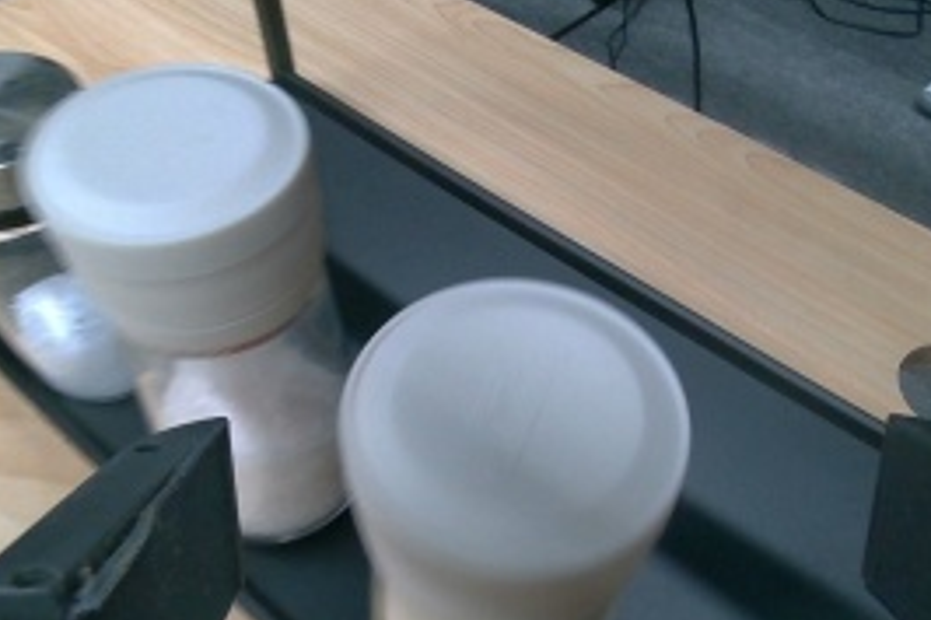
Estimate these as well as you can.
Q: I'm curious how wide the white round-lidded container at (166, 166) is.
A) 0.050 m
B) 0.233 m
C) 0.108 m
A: A)
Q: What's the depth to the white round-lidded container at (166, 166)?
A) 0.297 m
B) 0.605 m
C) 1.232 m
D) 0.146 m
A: D)
